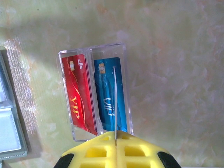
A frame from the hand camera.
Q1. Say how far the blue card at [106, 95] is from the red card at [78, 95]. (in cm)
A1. About 4.0 centimetres, straight-line.

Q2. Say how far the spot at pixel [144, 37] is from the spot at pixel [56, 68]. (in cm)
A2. About 12.7 centimetres, straight-line.

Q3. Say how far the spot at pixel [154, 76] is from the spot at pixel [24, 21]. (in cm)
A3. About 18.9 centimetres, straight-line.

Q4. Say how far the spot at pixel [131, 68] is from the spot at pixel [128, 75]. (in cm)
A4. About 1.1 centimetres, straight-line.

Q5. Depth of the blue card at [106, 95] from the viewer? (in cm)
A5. 13.7 centimetres or so.

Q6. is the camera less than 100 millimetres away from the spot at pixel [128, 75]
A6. no

